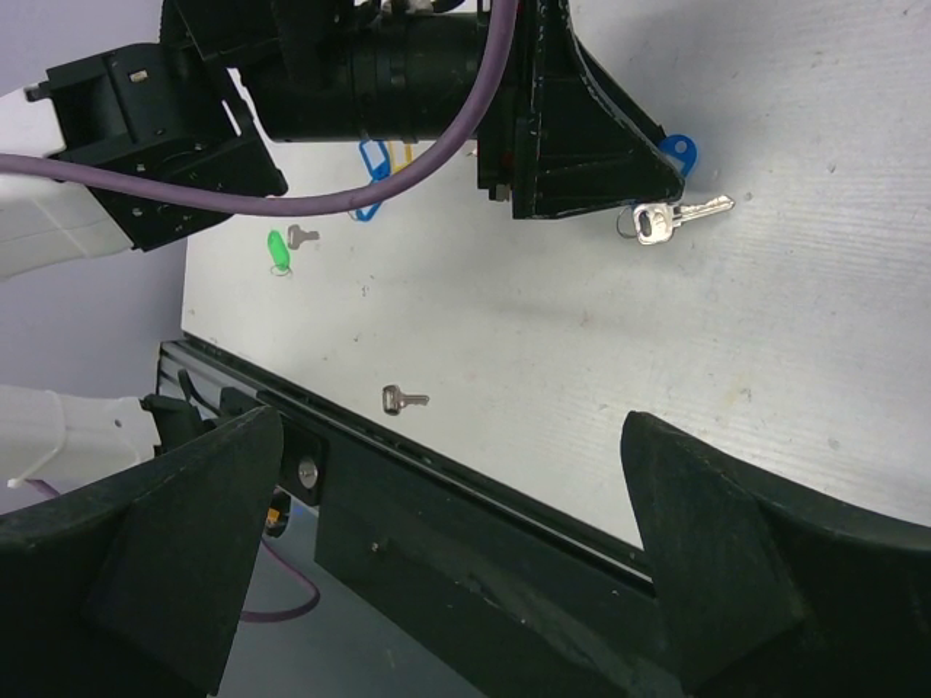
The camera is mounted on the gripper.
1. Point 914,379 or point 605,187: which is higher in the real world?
Point 605,187
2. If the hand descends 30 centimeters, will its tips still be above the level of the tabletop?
Nope
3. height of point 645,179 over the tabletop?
About 5.5 centimeters
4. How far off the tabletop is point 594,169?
About 7.9 centimeters
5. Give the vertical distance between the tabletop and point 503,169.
About 10.8 centimeters
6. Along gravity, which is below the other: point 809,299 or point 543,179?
Point 809,299
